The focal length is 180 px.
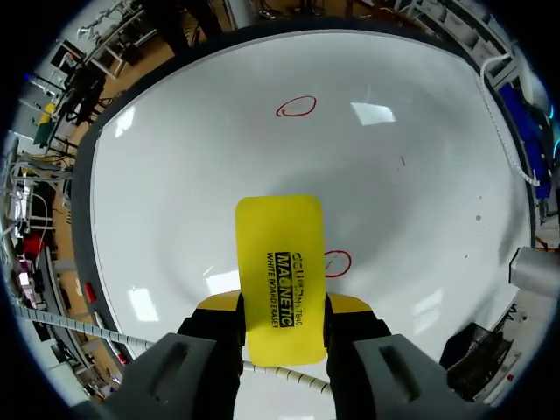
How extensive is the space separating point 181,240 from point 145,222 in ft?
0.197

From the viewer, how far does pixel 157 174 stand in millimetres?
173

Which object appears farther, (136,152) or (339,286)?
(136,152)

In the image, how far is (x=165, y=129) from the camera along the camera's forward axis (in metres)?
0.178

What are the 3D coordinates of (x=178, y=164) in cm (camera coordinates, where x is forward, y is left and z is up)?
(17.1, 11.6, 5.4)

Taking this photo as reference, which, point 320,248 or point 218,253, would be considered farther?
point 218,253

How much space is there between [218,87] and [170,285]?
0.779 ft

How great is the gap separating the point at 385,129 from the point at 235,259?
19.6 centimetres

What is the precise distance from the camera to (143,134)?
182mm

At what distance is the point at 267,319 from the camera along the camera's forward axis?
85 mm

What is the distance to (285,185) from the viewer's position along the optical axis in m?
0.160

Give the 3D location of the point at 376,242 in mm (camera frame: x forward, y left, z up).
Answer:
(149, -82, -26)

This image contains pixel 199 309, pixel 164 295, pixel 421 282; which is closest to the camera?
pixel 199 309

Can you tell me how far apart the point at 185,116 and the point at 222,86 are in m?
0.059

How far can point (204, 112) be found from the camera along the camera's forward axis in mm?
174

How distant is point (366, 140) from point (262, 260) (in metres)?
0.147

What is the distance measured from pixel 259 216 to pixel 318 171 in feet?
0.286

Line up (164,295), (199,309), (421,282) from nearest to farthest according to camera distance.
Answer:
(199,309) → (421,282) → (164,295)

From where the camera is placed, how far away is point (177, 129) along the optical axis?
17.6 cm

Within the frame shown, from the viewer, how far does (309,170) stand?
159mm

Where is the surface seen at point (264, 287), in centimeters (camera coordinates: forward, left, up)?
(8.7, 1.0, -3.7)

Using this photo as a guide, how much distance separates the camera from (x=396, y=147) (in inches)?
6.04
